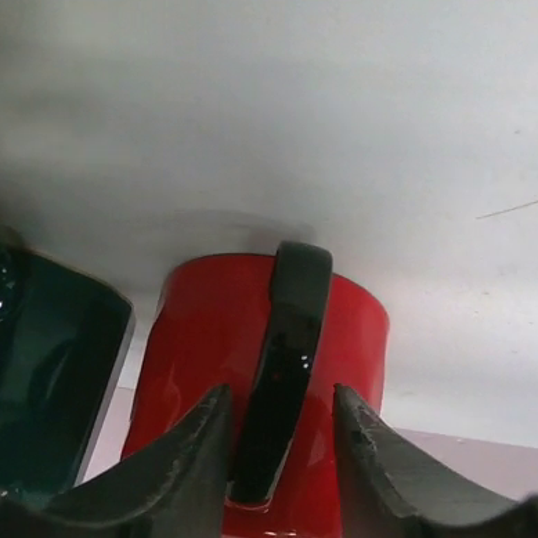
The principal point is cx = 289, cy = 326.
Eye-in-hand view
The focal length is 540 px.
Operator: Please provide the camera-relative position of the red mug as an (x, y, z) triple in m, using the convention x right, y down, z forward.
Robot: [-0.003, 0.001, 0.131]
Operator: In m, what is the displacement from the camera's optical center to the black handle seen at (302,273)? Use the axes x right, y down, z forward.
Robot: [0.003, -0.013, 0.136]
